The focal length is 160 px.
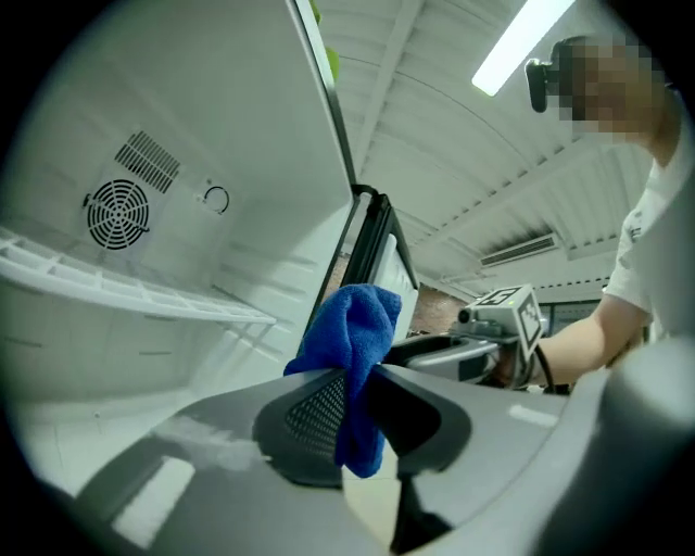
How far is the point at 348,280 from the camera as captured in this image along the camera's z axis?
210mm

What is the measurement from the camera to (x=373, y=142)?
1567 mm

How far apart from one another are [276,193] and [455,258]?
368.4 cm

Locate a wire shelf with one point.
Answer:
(130, 288)

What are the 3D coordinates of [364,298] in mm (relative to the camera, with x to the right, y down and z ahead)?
(8, 11, 110)

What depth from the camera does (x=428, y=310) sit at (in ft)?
13.401

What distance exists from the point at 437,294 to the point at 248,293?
15.166ft

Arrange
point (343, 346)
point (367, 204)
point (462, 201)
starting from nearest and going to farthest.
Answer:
point (343, 346)
point (367, 204)
point (462, 201)

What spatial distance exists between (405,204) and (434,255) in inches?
57.45

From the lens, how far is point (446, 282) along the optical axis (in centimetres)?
397.9

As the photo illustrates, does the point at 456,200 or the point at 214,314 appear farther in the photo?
the point at 456,200

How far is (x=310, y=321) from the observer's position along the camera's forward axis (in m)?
0.202

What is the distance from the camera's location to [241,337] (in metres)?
0.199

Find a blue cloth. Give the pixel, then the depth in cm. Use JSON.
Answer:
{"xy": [353, 331], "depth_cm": 10.5}

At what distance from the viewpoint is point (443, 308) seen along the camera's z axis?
13.337 ft

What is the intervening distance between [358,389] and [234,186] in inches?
13.48

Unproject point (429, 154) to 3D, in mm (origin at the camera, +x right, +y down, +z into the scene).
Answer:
(850, -1430, 1459)

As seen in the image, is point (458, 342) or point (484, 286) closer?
point (458, 342)

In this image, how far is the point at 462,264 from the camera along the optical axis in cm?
318.8
